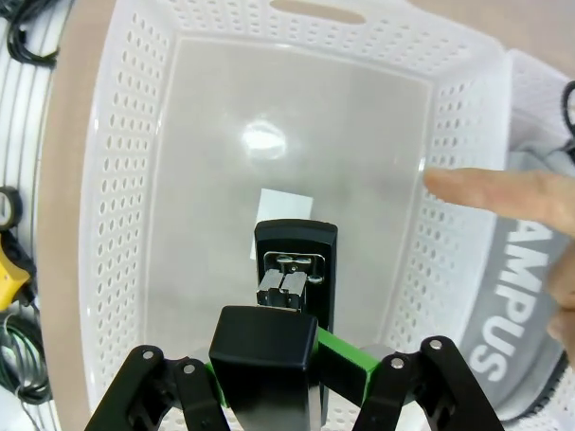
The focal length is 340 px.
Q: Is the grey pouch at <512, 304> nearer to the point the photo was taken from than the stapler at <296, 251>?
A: No
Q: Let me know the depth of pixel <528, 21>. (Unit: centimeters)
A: 21.6 centimeters
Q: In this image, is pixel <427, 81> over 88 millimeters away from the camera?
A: Yes
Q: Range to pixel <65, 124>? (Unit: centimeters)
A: 22.0 centimeters
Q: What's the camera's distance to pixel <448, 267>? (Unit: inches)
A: 7.4 inches
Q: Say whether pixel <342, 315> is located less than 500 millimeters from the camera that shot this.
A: Yes
